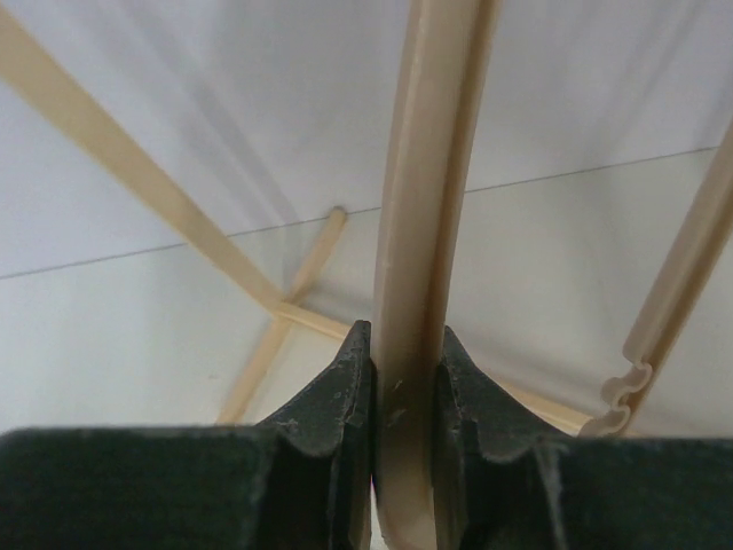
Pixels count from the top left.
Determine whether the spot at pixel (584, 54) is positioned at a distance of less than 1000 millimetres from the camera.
Yes

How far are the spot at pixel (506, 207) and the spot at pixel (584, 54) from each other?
About 191 millimetres

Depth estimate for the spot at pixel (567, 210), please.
About 537 millimetres

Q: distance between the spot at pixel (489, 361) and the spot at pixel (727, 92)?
About 354 millimetres

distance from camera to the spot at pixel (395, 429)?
About 113 millimetres

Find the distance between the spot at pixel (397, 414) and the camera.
About 113 millimetres

